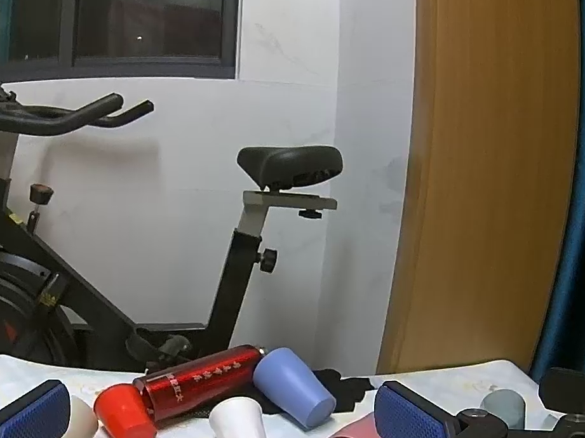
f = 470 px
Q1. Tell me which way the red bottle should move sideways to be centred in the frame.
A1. right

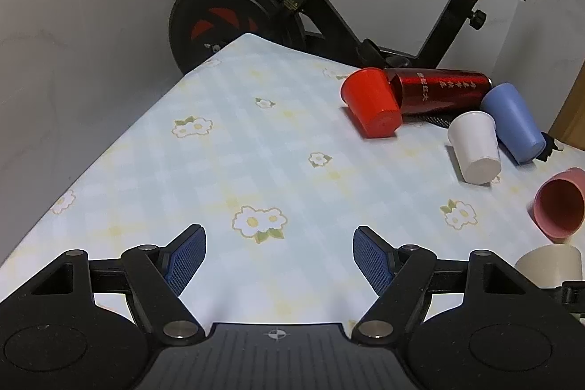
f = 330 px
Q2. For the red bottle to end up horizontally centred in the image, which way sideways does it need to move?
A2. left

